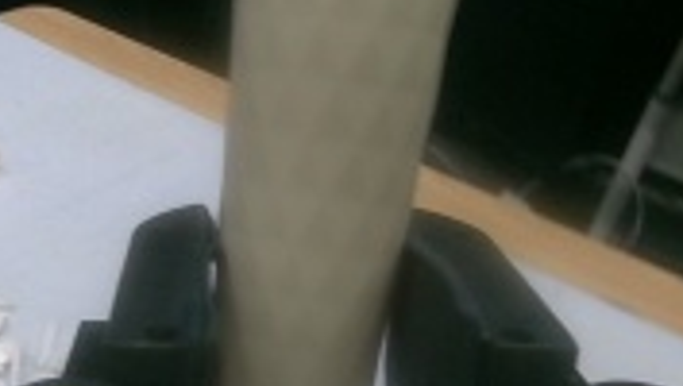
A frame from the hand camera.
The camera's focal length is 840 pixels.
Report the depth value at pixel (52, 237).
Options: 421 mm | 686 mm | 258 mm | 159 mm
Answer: 421 mm
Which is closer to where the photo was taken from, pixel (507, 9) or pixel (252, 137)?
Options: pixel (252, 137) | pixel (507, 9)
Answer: pixel (252, 137)
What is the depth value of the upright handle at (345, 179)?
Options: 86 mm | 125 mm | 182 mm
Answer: 86 mm
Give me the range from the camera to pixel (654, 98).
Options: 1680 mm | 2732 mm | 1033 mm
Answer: 1680 mm
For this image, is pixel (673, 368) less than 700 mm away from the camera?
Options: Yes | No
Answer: Yes
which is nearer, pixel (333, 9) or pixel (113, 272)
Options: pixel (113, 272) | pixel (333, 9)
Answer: pixel (333, 9)
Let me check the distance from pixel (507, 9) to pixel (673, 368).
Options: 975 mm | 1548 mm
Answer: 1548 mm
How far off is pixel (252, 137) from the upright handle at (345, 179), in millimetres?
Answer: 10 mm
